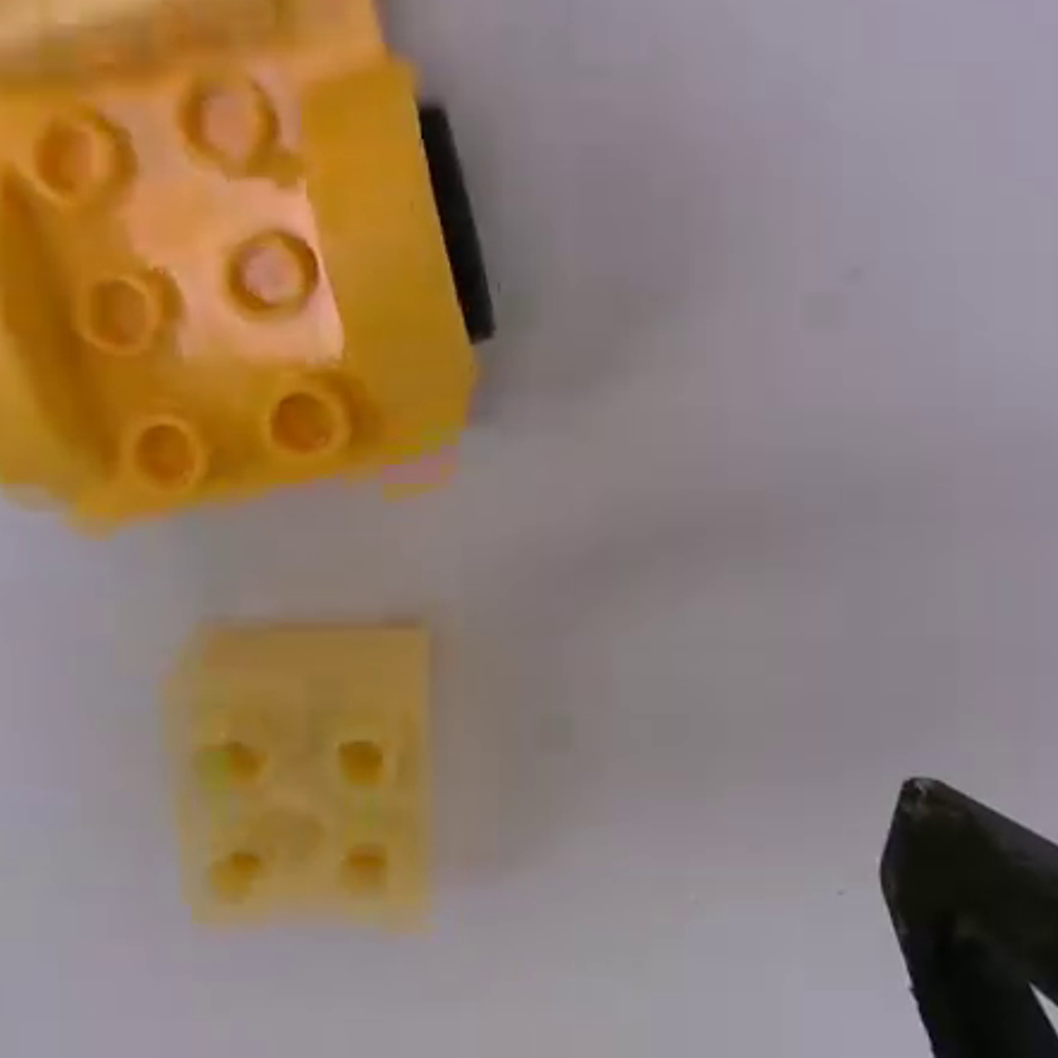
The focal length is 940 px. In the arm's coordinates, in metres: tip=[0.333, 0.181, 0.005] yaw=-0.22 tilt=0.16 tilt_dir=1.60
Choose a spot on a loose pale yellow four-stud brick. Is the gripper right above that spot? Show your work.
Loose pale yellow four-stud brick: pixel (305, 774)
Spot straight below the gripper: (439, 699)
Offset right in the image: about -0.017 m
Offset up in the image: about -0.009 m
Image right, in the arm's axes = (cos(yaw), sin(yaw)) = (cos(-0.22), sin(-0.22)) = (0.976, -0.218)
Image up, in the arm's axes = (-sin(yaw), cos(yaw)) = (0.218, 0.976)
Move = offset right * image right + offset up * image up = -0.017 * (0.976, -0.218) + (-0.009) * (0.218, 0.976) = (-0.019, -0.005) m
New position = tip + move = (0.333, 0.181) + (-0.019, -0.005) = (0.314, 0.176) m
Distance to move = sqrt((-0.019)^2 + (-0.005)^2) = 0.01965 m
Lined up (within 0.02 m)? 0.01965 < 0.02, so yes
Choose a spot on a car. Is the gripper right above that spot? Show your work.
Car: pixel (195, 317)
Spot straight below the gripper: (439, 699)
Offset right in the image: about -0.025 m
Offset up in the image: about 0.050 m
Image right, in the arm's axes = (cos(yaw), sin(yaw)) = (cos(-0.22), sin(-0.22)) = (0.976, -0.218)
Image up, in the arm's axes = (-sin(yaw), cos(yaw)) = (0.218, 0.976)
Move = offset right * image right + offset up * image up = -0.025 * (0.976, -0.218) + 0.050 * (0.218, 0.976) = (-0.014, 0.054) m
New position = tip + move = (0.333, 0.181) + (-0.014, 0.054) = (0.319, 0.235) m
Distance to move = sqrt((-0.014)^2 + 0.054^2) = 0.056 m
Lined up (within 0.02 m)? 0.056 >= 0.02, so no
